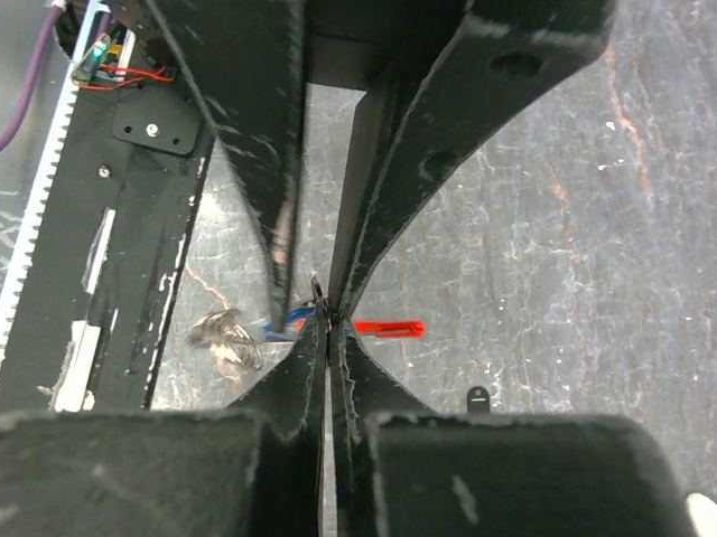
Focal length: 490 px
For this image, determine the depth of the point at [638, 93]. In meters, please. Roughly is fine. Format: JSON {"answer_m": 0.52}
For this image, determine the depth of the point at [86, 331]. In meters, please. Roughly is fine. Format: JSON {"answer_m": 0.38}
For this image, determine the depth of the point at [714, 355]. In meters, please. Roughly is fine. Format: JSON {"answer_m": 0.51}
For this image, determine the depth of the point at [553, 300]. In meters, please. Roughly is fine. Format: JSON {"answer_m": 0.48}
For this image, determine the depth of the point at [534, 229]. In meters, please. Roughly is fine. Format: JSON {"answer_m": 0.48}
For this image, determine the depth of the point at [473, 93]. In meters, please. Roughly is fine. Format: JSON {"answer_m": 0.08}
